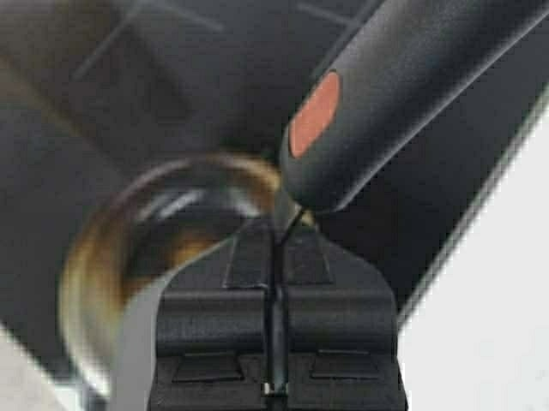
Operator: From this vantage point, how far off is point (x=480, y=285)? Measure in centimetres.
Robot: approx. 36.2 cm
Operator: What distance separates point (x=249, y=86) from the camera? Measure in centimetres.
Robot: approx. 48.4 cm
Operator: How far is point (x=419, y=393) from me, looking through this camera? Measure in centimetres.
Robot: approx. 34.8 cm
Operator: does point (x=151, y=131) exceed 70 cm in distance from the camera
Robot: no
